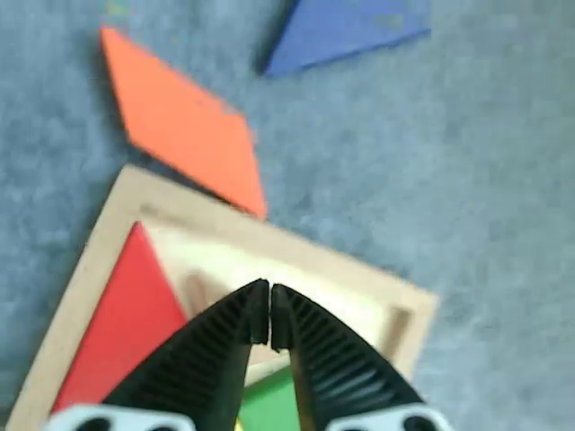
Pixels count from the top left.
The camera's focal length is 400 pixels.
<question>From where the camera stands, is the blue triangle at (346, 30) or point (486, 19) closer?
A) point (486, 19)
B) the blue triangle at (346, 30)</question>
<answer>B)</answer>
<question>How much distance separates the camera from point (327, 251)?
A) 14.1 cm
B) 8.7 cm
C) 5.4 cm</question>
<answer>A)</answer>
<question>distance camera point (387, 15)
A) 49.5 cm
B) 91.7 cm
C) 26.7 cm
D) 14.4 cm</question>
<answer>D)</answer>
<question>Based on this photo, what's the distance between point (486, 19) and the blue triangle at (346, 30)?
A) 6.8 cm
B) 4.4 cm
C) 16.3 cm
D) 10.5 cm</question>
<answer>A)</answer>
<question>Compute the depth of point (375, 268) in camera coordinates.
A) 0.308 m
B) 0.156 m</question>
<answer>B)</answer>
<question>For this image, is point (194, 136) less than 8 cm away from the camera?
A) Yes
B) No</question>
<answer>B)</answer>
